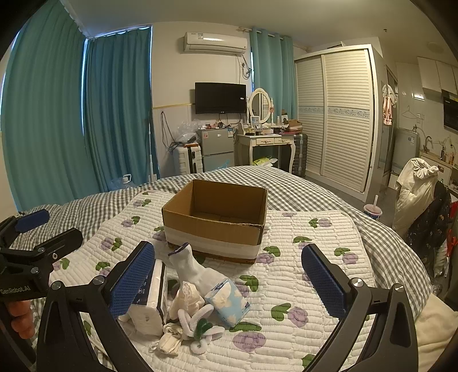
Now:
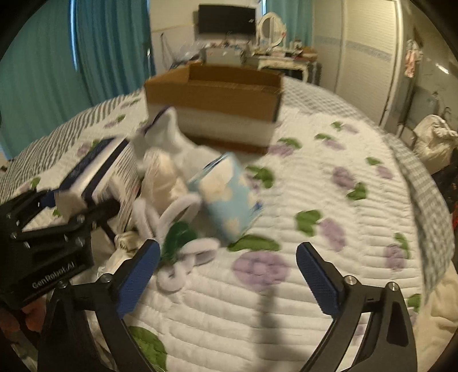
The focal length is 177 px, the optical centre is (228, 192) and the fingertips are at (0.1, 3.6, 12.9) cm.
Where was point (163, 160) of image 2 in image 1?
[192, 289]
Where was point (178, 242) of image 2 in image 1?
[202, 330]
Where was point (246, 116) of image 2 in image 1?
[238, 242]
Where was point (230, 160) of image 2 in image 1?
[229, 283]
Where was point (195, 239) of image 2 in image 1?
[211, 328]
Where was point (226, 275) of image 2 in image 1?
[230, 345]
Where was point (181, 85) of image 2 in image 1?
[191, 218]
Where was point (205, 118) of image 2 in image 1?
[209, 243]
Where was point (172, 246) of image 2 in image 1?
[199, 332]
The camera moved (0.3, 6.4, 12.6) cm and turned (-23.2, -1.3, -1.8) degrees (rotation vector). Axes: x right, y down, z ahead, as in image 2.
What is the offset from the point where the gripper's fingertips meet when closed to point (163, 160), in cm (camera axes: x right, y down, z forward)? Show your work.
Match in image 1: (192, 289)
Lens distortion: too large to triangulate
Depth by eye ≈ 13.6 cm
Right of the camera ≈ -5.3 cm
Down from the camera ≈ -2.6 cm
From the fingertips = (right, down, depth) - fingertips = (-5.3, -2.6, 13.6) - (0.1, 3.6, 12.9) = (-5.4, -6.2, 0.7) cm
If I closed now, would that point be between the fingertips? no
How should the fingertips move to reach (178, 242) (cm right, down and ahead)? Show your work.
Match in image 1: (202, 330)
Lens distortion: too large to triangulate
Depth by eye ≈ 13.3 cm
Right of the camera ≈ -4.0 cm
Down from the camera ≈ 4.1 cm
From the fingertips = (right, down, depth) - fingertips = (-4.0, 4.1, 13.3) - (0.1, 3.6, 12.9) = (-4.1, 0.5, 0.4) cm
If I closed now, would that point be between the fingertips? maybe
